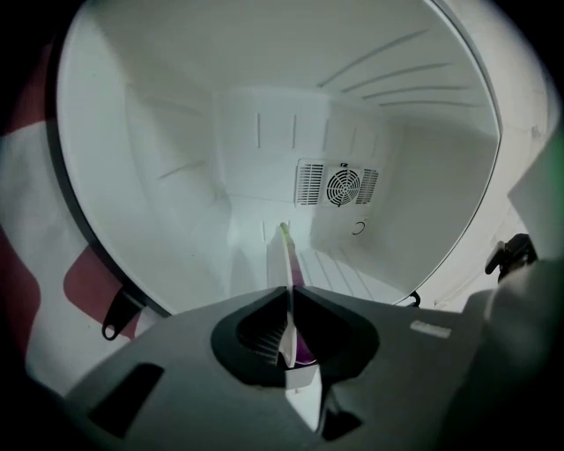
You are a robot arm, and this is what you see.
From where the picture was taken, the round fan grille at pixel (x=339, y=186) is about 28.8 cm away.
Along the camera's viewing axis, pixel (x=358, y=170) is 27.3 cm out.
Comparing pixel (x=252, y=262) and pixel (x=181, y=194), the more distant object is pixel (x=252, y=262).
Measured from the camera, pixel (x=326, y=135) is 22.3 cm away.
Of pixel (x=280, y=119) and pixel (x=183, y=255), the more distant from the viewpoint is pixel (x=280, y=119).
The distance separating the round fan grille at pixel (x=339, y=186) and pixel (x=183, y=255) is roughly 31.5 cm.
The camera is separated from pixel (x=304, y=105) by 18.8 cm.
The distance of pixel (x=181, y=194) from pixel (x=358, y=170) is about 33.5 cm.
